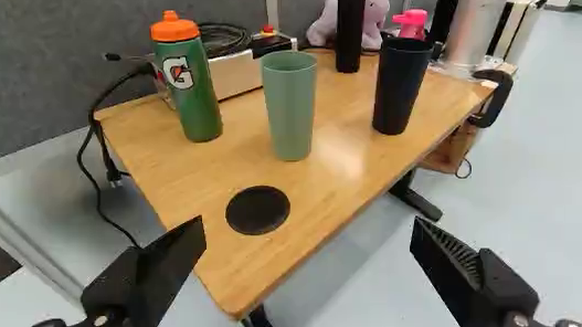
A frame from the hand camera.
(1) If an ultrasonic sensor beside the lens pinged both, which echo would return last: the pink plush toy or the green cup at x=292, y=104?
Solution: The pink plush toy.
(2) After rotating the image 180 degrees, does the pink bottle at x=410, y=22 appear to the left of the black disc?
Solution: Yes.
(3) Suppose the camera were aimed squarely at the pink bottle at x=410, y=22. Which way, left or right, should it pan to center the black disc?
Solution: Left.
(4) If something moved straight from the lens to each object at the same pace, which trip, to the pink plush toy or the green cup at x=292, y=104, would be quicker?
Solution: The green cup.
(5) To widen the gap between the green cup at x=292, y=104 and the black cup at x=399, y=85 by nudging only the black cup at x=399, y=85, which side of the black cup at x=399, y=85 do you touch, right or left, in the camera's view?
Solution: Left.
(6) If a person has spotted the green cup at x=292, y=104, is looking leftward in the picture the right advice for finding the green bottle at x=191, y=85?
Solution: Yes.
